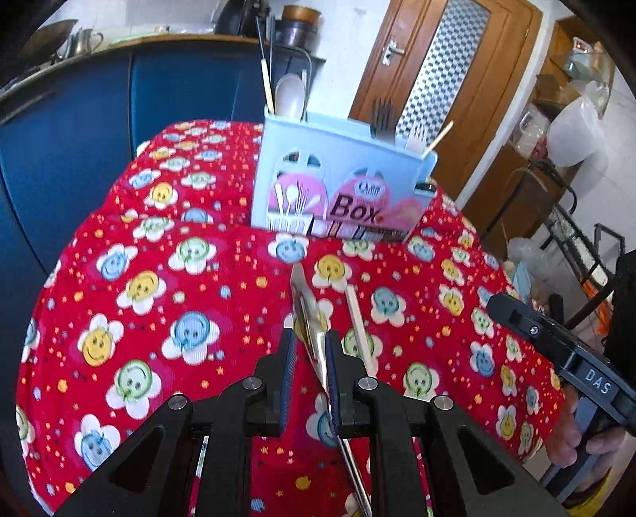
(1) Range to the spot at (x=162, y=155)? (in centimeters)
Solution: 27.5 centimeters
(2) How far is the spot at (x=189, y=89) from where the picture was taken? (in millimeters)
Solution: 536 millimeters
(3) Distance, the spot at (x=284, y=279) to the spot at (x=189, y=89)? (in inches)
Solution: 29.9 inches
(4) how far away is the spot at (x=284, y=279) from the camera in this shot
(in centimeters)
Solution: 20.1 centimeters
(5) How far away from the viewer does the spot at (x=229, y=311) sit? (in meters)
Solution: 0.168 meters
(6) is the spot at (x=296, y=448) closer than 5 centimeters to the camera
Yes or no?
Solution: no
